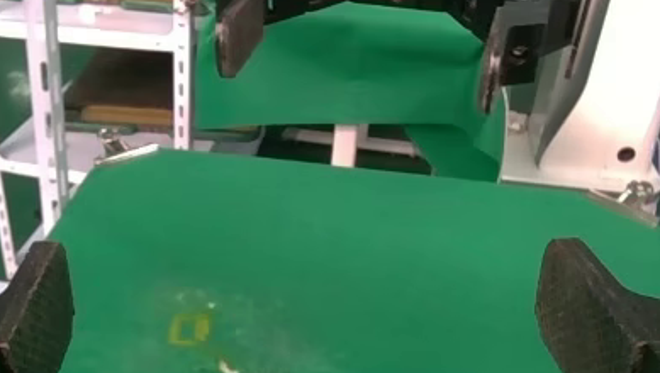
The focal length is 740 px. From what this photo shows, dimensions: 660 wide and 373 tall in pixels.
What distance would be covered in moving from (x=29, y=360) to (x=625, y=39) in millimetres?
1996

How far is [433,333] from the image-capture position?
1.977 feet

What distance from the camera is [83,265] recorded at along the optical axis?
0.614 meters

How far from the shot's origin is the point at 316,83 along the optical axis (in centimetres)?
141.4

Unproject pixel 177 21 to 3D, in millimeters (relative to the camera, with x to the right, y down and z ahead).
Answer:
(-291, -312, 1385)

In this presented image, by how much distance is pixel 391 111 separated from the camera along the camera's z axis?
4.754 ft

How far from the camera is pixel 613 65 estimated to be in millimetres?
1949

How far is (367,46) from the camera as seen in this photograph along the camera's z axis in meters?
1.372

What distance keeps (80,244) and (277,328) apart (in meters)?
0.198

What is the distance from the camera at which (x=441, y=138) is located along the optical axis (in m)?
1.509

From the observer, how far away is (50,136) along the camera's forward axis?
660mm

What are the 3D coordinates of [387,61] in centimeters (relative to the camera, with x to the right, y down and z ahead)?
(10.2, -22.9, 139.0)

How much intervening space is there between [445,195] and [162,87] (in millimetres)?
1188

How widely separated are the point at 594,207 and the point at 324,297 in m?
0.342

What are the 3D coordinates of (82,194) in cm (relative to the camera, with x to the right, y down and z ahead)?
(-24.3, 0.7, 70.2)

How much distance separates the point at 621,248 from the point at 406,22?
0.711 m

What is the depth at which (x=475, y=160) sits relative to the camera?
1.476m

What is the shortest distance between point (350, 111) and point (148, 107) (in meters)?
0.550
